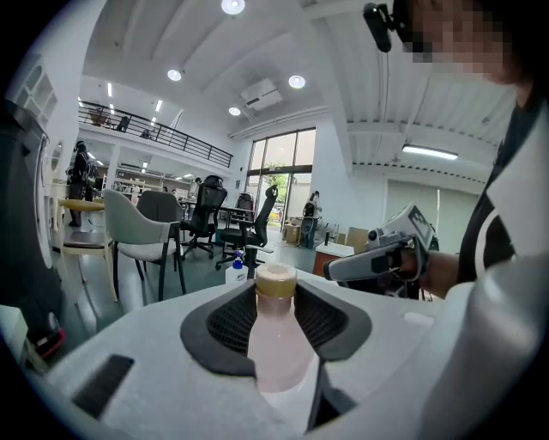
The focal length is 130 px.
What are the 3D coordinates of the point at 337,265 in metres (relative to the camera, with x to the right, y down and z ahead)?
(0.072, 0.054, 0.135)

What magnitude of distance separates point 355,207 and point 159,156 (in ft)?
23.752

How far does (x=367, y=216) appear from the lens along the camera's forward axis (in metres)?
3.374

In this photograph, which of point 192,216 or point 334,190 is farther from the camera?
point 334,190

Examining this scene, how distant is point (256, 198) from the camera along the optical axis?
6.241 meters

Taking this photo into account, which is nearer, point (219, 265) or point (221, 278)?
point (221, 278)

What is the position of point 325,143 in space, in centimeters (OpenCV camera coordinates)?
(178.3, -261.1, 404.0)

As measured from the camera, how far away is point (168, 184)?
585.1 cm

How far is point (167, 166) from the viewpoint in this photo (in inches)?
189.29

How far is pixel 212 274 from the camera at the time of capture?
1.312 metres

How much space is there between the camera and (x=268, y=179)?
234.66 inches

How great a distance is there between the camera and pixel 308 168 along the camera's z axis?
4711 mm

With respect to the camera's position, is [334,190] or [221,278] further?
[334,190]

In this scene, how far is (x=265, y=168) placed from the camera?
19.444 ft

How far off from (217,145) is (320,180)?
543.1cm

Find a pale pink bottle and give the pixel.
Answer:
[276,331]

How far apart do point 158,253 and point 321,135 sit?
5332 mm

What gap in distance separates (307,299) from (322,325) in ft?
0.064
